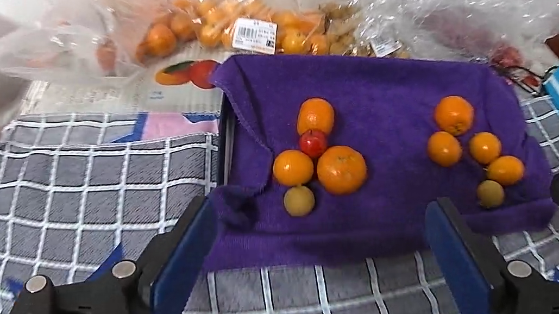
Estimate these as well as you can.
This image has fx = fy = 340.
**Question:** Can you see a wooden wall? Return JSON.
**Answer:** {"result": false}

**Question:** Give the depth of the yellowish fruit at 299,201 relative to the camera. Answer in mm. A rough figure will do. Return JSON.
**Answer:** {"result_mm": 257}

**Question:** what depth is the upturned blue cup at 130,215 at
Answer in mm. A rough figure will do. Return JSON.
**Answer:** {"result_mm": null}

